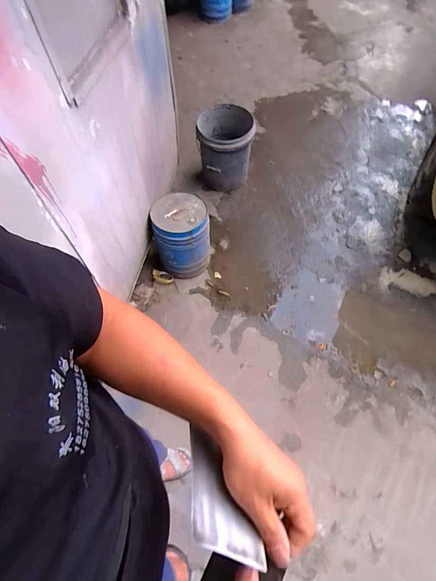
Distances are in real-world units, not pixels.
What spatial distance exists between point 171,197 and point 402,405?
1.458 meters

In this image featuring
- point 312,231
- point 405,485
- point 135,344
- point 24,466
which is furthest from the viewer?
point 312,231

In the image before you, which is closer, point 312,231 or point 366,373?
point 366,373

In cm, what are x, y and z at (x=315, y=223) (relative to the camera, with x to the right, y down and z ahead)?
(58.7, -40.3, 204.1)

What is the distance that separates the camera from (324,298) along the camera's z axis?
1.804 m

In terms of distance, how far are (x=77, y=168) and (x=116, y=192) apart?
33.3 cm

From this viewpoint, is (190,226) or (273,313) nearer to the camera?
(190,226)

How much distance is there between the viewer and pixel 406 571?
118.3 centimetres

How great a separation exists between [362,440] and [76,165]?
149.8 centimetres

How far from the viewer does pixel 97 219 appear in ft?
3.738

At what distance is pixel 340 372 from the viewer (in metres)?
1.610

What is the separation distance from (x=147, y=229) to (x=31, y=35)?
3.174 feet

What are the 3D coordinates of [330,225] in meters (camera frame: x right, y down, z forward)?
(0.681, -0.394, 2.039)

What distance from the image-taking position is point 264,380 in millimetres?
1557

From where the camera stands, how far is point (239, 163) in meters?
1.936

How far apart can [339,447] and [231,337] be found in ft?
2.192

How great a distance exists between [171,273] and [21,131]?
1173 millimetres

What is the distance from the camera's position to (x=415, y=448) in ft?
4.724

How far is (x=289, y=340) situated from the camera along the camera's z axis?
1683 mm

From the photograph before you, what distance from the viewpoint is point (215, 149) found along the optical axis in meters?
1.905

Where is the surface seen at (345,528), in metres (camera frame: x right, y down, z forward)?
(0.458, 0.852, 1.208)

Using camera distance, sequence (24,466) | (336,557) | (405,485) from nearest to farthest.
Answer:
(24,466) → (336,557) → (405,485)

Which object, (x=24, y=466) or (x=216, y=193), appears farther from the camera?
(x=216, y=193)
